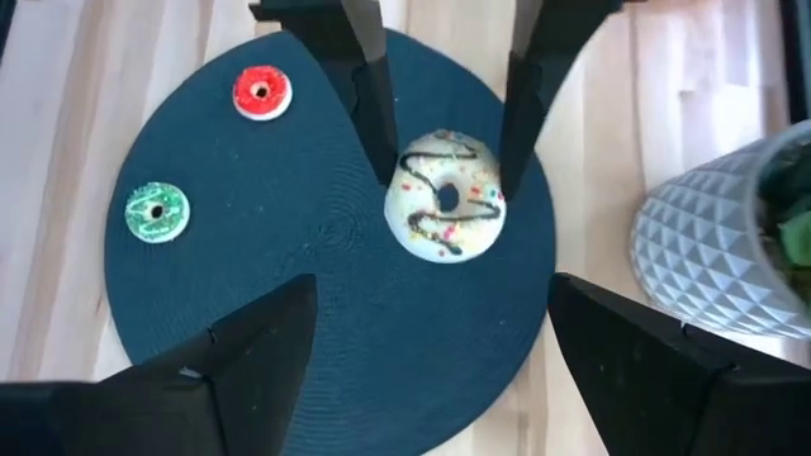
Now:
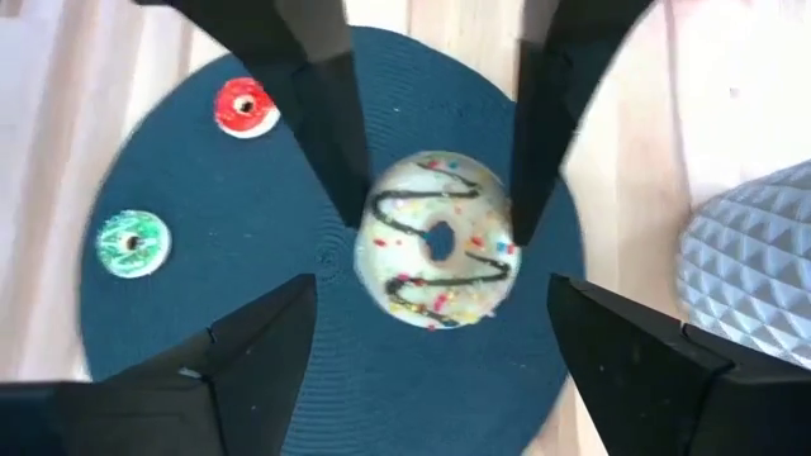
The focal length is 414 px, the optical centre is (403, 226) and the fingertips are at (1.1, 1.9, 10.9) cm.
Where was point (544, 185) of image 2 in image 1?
[523, 158]
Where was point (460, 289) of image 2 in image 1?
[464, 223]
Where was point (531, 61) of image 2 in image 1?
[516, 68]
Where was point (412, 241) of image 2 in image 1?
[428, 189]
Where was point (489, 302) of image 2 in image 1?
[485, 235]
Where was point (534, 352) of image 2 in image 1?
[512, 309]
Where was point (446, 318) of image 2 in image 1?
[453, 245]
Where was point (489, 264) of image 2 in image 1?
[485, 206]
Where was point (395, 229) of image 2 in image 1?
[418, 179]
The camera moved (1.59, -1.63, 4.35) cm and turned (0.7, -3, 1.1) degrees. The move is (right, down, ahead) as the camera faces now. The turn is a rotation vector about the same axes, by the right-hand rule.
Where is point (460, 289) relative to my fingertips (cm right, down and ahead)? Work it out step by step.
In image 1: (464, 223)
Lens distortion: small
Without the rotation = (464, 223) rotated by (-0.7, 3, -1.1) degrees = (486, 227)
Shift in y = 227 - 289 = -62 px
Pixels from centre = 227 - 226 = 1 px
Depth = (focal length · move down - pixels from centre · move ahead) / shift = (414 · (-1.63) - 1 · 4.35) / (-62) = (-674.82 - 4.35) / (-62) = -679.17 / (-62) = 11.0 cm
Right of the camera = (x - centre x) · depth / focal length = (460 - 403) · 11.0 / 414 = 1.5 cm
Down from the camera = (y - centre y) · depth / focal length = (289 - 226) · 11.0 / 414 = 1.7 cm
Offset = (right, down, depth) - fingertips = (1.5, 1.7, 11.0) - (1.1, 1.9, 10.9) = (0.4, -0.2, 0.1) cm
Between the fingers? yes
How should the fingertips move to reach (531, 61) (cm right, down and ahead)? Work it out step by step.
In image 1: (516, 68)
Lens distortion: small
Without the rotation = (516, 68) rotated by (-0.7, 3, -1.1) degrees = (536, 69)
Shift in y = 69 - 61 = 8 px, too small to triangulate
Estimated depth ≈ 9.4 cm
Right of the camera = (x - centre x) · depth / focal length = (531 - 403) · 9.4 / 414 = 2.9 cm
Down from the camera = (y - centre y) · depth / focal length = (61 - 226) · 9.4 / 414 = -3.7 cm
Offset = (right, down, depth) - fingertips = (2.9, -3.7, 9.4) - (1.1, 1.9, 10.9) = (1.8, -5.6, -1.5) cm
Between the fingers? no
